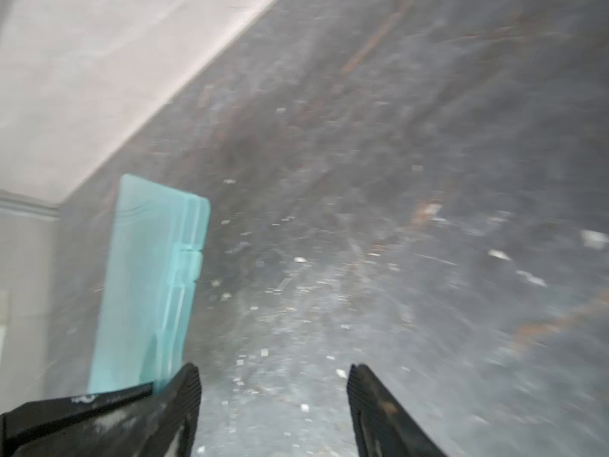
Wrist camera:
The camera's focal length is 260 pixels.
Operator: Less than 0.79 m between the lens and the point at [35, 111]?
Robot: Yep.
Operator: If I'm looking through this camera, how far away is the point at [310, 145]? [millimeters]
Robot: Roughly 293 mm.
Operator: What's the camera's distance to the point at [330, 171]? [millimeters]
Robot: Roughly 276 mm.
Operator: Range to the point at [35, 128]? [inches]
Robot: Roughly 17.8 in.
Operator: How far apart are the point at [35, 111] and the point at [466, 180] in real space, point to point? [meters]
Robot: Roughly 0.684 m.
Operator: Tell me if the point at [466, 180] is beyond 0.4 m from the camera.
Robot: Nope.
